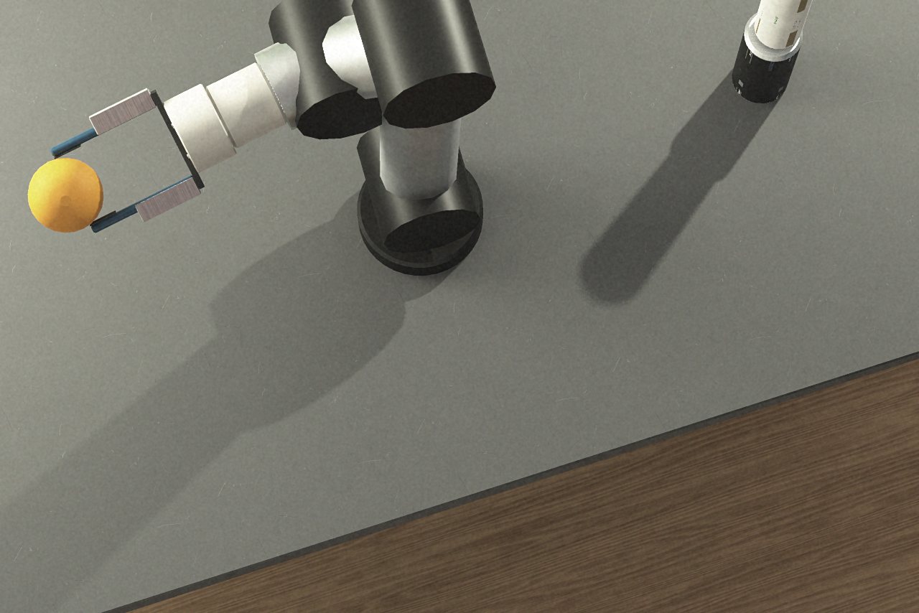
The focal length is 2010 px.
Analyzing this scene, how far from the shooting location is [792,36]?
222.6 cm

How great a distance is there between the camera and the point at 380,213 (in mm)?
2190

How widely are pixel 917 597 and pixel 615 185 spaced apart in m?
1.082

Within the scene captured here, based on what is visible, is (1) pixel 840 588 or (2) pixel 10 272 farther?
(1) pixel 840 588

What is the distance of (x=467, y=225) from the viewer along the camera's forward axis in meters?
2.219

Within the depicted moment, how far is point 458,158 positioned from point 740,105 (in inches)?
14.86

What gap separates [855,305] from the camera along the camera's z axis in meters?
2.288

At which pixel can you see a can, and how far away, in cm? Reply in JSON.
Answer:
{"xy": [762, 67], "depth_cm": 227.6}

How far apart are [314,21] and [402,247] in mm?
341

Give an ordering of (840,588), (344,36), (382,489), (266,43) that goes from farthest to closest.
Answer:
(840,588), (266,43), (382,489), (344,36)

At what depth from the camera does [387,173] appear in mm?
2135

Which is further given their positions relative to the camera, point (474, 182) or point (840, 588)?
point (840, 588)

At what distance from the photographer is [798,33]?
2.229 m

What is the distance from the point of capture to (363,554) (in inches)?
122.47

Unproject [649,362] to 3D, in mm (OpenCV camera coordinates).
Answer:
(214, 63, 2268)

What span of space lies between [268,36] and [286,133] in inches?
5.05

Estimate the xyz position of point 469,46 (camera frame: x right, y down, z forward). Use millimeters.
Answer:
(9, -241, 1863)

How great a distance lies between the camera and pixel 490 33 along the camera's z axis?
2401 mm
